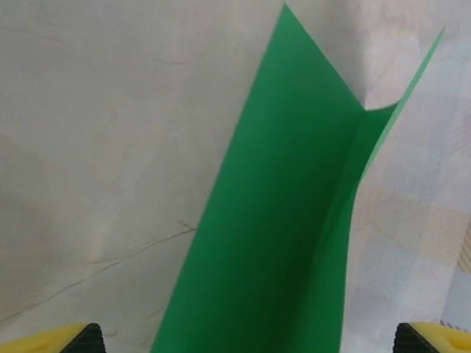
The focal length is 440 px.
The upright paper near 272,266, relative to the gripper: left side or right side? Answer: right
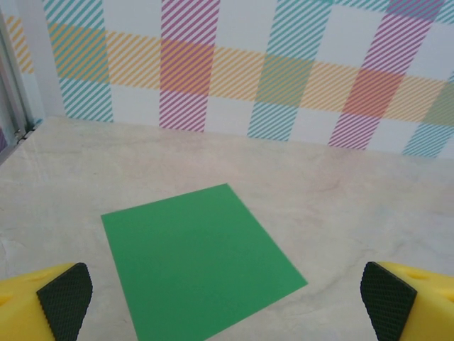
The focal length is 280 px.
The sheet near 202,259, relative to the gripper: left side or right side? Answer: left
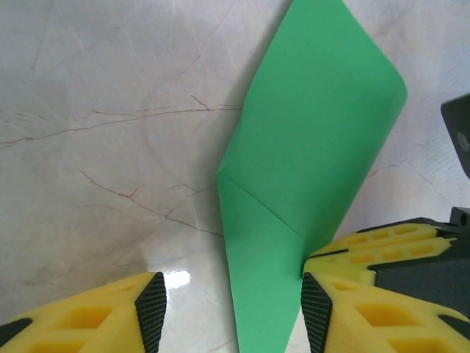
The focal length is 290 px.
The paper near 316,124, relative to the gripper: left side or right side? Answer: right
